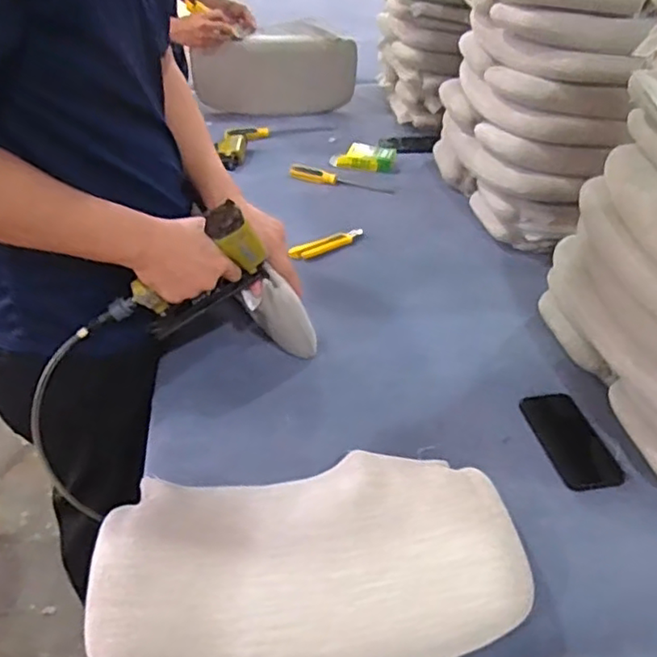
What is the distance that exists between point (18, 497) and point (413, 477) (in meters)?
1.304

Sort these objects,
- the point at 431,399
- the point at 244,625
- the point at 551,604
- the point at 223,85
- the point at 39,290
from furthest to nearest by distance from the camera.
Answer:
1. the point at 223,85
2. the point at 431,399
3. the point at 39,290
4. the point at 551,604
5. the point at 244,625

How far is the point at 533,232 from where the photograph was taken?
3.973ft

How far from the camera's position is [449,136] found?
1.401 meters

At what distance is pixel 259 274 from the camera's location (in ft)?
2.884

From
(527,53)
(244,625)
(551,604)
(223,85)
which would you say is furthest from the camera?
(223,85)

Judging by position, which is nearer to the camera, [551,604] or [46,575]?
[551,604]

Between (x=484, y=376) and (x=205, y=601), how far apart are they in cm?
53.9

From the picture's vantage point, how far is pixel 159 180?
818 mm

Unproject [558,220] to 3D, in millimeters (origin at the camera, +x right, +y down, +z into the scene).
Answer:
(432, -203, 1187)

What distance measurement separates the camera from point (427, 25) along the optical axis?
150.6cm

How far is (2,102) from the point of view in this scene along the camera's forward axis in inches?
23.72

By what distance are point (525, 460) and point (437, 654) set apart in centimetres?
31.7

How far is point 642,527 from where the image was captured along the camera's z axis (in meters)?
0.760

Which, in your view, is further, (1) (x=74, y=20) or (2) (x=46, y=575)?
(2) (x=46, y=575)

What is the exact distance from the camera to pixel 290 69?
5.514 ft

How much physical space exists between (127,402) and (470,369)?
537 mm

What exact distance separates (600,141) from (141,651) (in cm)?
101.4

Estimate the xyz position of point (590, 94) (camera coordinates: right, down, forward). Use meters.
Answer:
(0.435, -0.388, 1.048)

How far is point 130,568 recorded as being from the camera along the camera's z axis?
2.044 ft

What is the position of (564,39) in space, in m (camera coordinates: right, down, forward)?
(0.403, -0.492, 1.076)

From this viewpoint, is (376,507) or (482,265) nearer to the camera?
(376,507)

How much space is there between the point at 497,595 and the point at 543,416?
0.332 m
